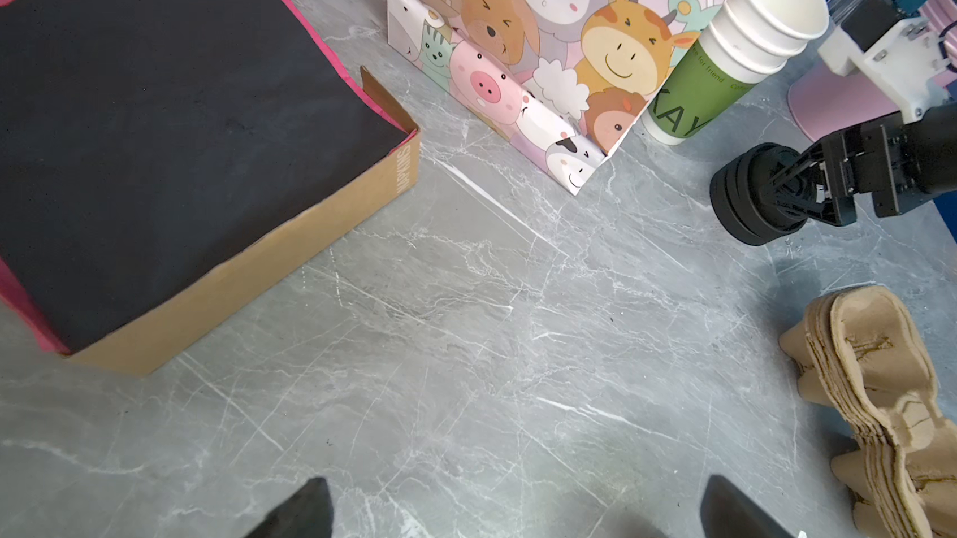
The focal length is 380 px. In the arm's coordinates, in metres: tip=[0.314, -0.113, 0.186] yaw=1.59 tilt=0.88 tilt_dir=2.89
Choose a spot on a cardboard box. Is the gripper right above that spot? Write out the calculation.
Cardboard box: pixel (142, 346)
Going straight down, the gripper lands at: (439, 462)
Error right in the picture ≈ -0.156 m
Error up in the picture ≈ 0.054 m
Picture right, in the arm's axes = (cos(yaw), sin(yaw)) = (cos(1.59), sin(1.59)) = (-0.019, 1.000)
Picture up, in the arm's axes = (-sin(yaw), cos(yaw)) = (-1.000, -0.019)
Move = error right * picture right + error up * picture up = -0.156 * (-0.019, 1.000) + 0.054 * (-1.000, -0.019) = (-0.051, -0.157) m
Goal = tip + move = (0.314, -0.113) + (-0.051, -0.157) = (0.263, -0.270) m
Distance to move = sqrt((-0.051)^2 + (-0.157)^2) = 0.165 m
Lined up (within 0.02 m)? 0.165 >= 0.02, so no
